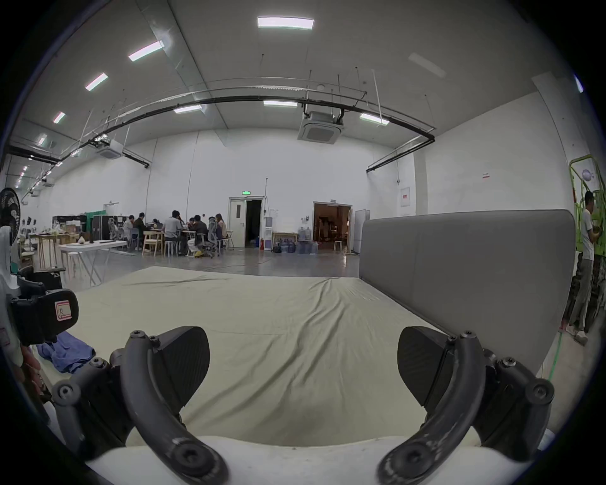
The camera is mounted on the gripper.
The z-distance from the camera to the surface at [183, 183] is 6.42 m.
The actual distance between the surface at [414, 208] and the surface at [278, 264] is close to 6.04 m.
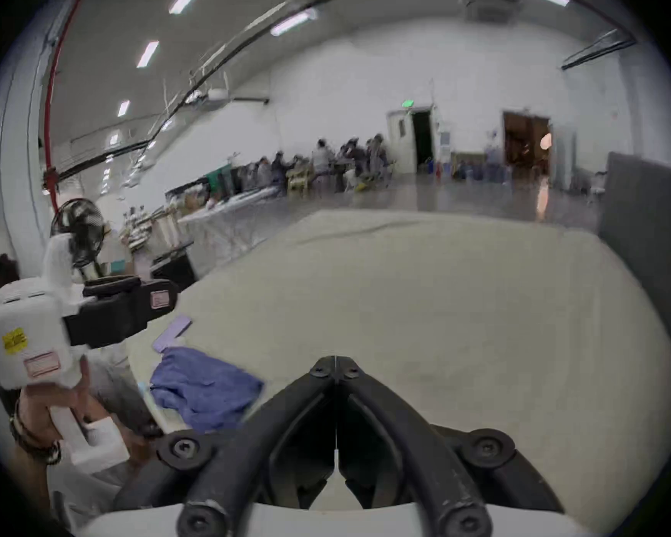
The z-distance from the camera to the surface at [317, 314] is 0.60 m.
The actual distance between the surface at [218, 294] and the surface at [482, 340] is close to 0.88 m.
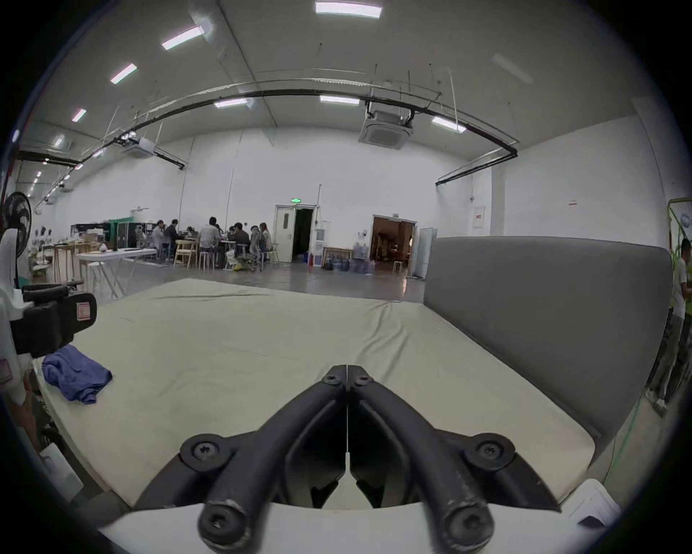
The z-distance from the camera to the surface at [444, 300] is 1.15 m.
The actual distance between the surface at [212, 154] and the surface at [452, 400] is close to 9.57 m.
